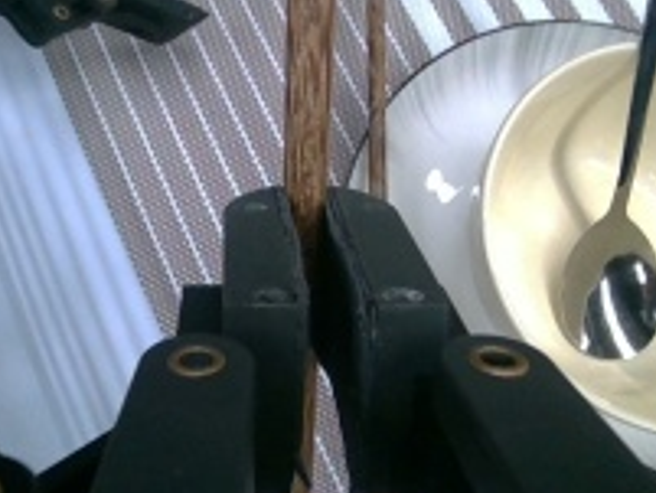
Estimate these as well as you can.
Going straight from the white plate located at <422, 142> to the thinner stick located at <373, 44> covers 4 cm.
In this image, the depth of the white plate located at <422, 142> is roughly 29 cm.
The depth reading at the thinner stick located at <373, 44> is 27 cm.
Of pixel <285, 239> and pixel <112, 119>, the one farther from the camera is pixel <112, 119>.
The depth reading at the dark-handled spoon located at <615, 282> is 26 cm.
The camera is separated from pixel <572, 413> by 6 cm.
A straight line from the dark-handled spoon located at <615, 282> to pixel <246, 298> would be 21 cm long.
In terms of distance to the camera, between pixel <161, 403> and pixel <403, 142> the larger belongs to pixel <403, 142>.
